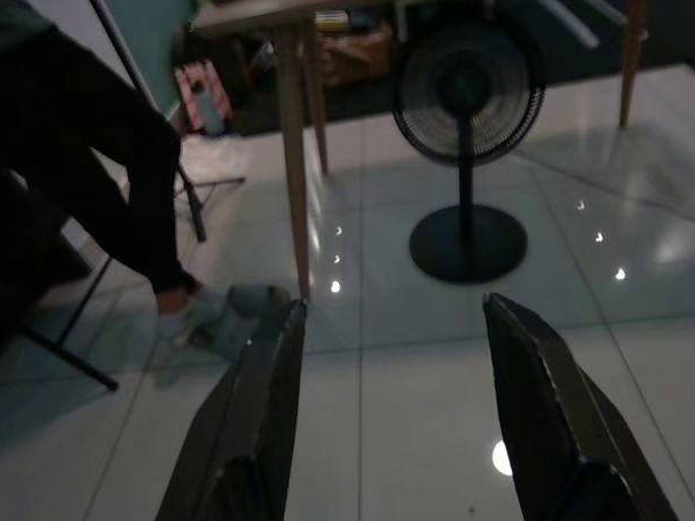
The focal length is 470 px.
(1) How far is the spot at x=461, y=181 from where the picture was taken?
Solution: Estimated at 114.3 cm.
(2) Guess how far the spot at x=165, y=245 is from the lens.
Solution: 104.4 cm or so.
(3) what depth is the spot at x=171, y=265 at
Solution: Its depth is about 105.9 cm.
(4) how far apart the spot at x=461, y=181 and the spot at x=397, y=88
Solution: They're about 28.5 cm apart.
(5) Could you estimate how far the spot at x=131, y=165 is from the camera?
Solution: Depth: 100.1 cm.
